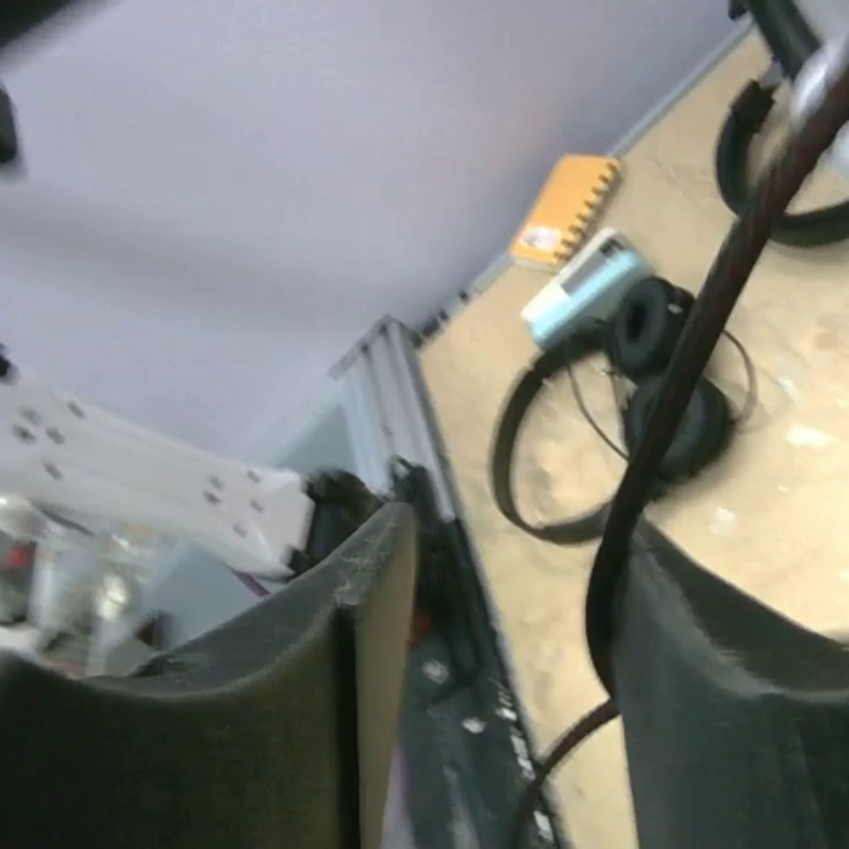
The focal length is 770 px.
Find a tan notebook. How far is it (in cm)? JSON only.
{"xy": [582, 181], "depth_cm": 66.4}
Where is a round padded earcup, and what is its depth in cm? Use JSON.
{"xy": [650, 310], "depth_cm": 49.7}
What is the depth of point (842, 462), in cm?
43.4
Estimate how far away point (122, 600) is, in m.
0.938
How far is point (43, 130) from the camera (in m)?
0.579
